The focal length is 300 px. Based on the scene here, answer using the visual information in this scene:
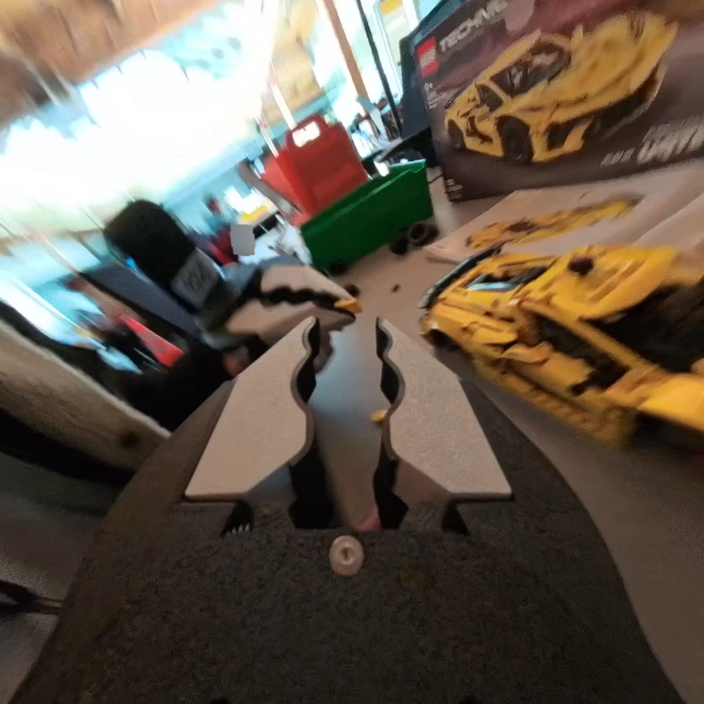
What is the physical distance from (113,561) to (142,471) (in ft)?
0.06

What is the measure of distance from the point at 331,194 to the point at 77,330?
408.6 cm

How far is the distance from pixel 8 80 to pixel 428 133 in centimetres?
549.8

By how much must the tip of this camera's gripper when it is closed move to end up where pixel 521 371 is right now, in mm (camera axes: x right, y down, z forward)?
(121, 29, 57)

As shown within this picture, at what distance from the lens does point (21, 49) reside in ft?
10.91

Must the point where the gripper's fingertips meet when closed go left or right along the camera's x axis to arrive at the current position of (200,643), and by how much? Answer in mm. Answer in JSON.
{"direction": "left", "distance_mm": 20}

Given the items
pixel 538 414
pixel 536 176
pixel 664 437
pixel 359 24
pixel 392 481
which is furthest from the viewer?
pixel 359 24

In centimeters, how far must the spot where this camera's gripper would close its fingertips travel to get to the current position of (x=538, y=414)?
14.9

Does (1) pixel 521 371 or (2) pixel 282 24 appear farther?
(2) pixel 282 24

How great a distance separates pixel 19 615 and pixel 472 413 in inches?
11.87

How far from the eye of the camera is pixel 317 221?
77.5 cm

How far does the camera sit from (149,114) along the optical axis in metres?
4.33

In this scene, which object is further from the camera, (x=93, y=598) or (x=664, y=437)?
(x=664, y=437)

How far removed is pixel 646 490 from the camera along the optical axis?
147 mm

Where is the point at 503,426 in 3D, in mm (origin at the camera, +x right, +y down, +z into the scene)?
(40, 20, 78)

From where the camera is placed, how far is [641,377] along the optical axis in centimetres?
14.6

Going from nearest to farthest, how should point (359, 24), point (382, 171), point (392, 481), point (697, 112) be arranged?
point (392, 481) → point (697, 112) → point (382, 171) → point (359, 24)

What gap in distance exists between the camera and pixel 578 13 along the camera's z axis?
33.1cm

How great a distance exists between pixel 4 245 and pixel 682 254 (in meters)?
6.49

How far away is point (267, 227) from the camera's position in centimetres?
311.8

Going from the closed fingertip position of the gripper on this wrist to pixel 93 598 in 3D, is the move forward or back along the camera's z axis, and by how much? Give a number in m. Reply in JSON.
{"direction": "back", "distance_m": 0.104}

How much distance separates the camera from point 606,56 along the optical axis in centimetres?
33.2

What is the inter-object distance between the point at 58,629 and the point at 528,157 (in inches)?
24.49

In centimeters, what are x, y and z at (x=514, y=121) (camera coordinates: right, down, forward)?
(24.3, -34.4, 44.2)

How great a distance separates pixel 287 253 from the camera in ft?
3.63

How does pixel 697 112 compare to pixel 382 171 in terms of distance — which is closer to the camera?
pixel 697 112

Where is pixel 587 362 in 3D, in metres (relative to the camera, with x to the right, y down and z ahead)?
(0.138, 0.006, 0.174)
